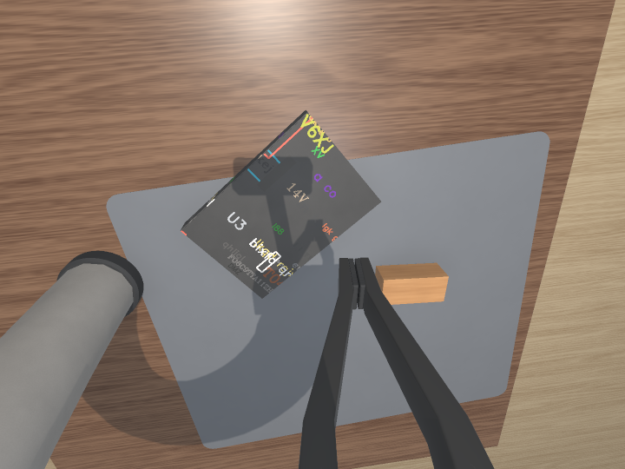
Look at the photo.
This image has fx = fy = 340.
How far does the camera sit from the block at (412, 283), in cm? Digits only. 42.9
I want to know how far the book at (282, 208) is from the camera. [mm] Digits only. 382
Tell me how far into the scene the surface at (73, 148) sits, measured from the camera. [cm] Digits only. 35.4
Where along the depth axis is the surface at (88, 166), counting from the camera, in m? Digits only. 0.363
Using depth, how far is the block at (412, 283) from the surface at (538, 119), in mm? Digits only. 239
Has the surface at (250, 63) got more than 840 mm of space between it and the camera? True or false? false
